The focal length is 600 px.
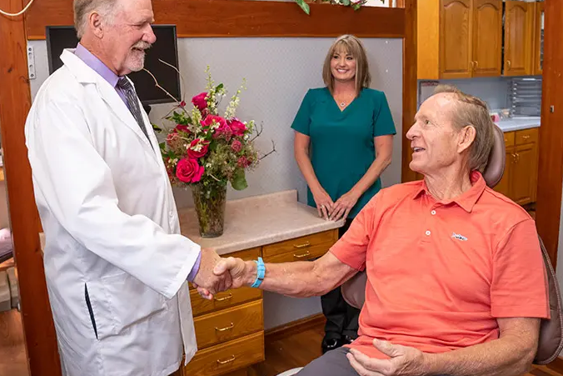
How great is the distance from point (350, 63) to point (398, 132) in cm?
79

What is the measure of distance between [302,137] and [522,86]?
4077 mm

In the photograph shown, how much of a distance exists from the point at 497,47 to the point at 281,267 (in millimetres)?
4553

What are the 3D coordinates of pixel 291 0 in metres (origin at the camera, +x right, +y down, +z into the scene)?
(0.05, -0.93, 2.97)

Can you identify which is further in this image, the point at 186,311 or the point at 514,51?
the point at 514,51

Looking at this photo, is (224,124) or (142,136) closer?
(142,136)

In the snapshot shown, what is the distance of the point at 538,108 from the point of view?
6.04 m

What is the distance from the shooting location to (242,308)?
244 centimetres

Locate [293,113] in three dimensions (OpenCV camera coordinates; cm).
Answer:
(6, -38, 310)

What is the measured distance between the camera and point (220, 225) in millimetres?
2502

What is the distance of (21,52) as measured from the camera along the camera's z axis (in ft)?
7.32

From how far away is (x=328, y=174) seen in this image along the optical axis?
290 centimetres

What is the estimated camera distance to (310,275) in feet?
5.91

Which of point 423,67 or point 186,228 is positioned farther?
point 423,67

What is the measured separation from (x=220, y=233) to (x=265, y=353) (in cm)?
86

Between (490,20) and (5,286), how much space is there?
454 centimetres

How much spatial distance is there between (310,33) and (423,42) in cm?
241

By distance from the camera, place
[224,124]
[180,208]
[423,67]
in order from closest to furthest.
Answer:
[224,124] < [180,208] < [423,67]

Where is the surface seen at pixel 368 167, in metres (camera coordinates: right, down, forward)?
(0.42, -0.10, 2.91)

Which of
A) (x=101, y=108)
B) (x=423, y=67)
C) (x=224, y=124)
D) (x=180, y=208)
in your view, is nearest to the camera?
(x=101, y=108)

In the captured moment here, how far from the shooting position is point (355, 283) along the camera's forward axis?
6.07 ft

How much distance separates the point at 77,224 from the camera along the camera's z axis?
1.48 metres

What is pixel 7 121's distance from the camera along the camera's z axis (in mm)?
2225
